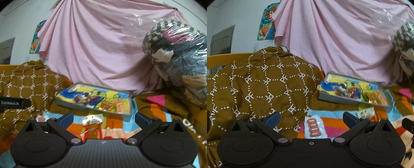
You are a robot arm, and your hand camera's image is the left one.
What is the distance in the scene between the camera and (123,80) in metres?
0.611

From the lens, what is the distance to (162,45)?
33.6 centimetres

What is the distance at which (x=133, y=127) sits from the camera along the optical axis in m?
0.336

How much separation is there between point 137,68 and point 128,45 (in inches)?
6.83

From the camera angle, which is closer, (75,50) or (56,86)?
(56,86)

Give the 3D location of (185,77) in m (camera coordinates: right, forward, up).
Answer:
(0.328, 0.285, 0.050)

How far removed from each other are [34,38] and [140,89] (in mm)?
1081

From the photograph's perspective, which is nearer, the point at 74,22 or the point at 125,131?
the point at 125,131

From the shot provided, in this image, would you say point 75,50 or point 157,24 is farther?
point 75,50

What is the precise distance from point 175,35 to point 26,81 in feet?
2.529

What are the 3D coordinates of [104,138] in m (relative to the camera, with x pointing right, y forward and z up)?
(0.001, 0.288, -0.158)

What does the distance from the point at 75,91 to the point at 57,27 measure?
1.803ft

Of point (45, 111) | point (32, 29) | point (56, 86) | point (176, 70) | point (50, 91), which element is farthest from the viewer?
point (32, 29)

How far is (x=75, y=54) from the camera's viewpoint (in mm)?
615

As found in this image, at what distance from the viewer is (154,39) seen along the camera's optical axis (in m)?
0.352

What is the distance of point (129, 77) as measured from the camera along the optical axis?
2.016ft

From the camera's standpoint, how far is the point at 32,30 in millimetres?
674

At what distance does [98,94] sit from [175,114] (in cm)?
43.3

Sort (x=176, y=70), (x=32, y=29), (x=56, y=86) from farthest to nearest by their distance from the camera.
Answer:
(x=32, y=29) → (x=56, y=86) → (x=176, y=70)

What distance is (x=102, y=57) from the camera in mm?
611

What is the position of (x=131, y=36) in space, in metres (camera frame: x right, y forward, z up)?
(0.194, 0.583, 0.377)

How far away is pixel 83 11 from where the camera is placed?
0.563 meters

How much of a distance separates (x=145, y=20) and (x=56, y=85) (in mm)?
623
